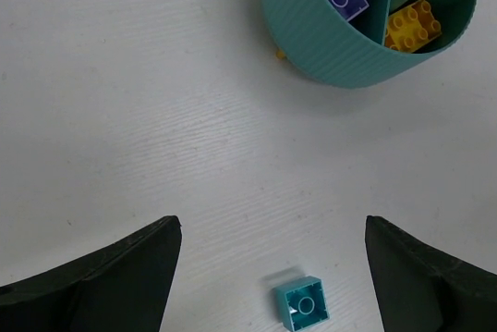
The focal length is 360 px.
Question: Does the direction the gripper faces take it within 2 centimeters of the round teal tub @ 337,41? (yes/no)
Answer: No.

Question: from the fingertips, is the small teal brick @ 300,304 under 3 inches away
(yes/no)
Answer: No.

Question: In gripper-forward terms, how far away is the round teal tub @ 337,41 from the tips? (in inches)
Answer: 5.2

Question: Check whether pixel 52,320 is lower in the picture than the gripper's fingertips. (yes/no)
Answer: Yes.

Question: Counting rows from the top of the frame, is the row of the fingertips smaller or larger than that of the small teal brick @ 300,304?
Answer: Smaller.

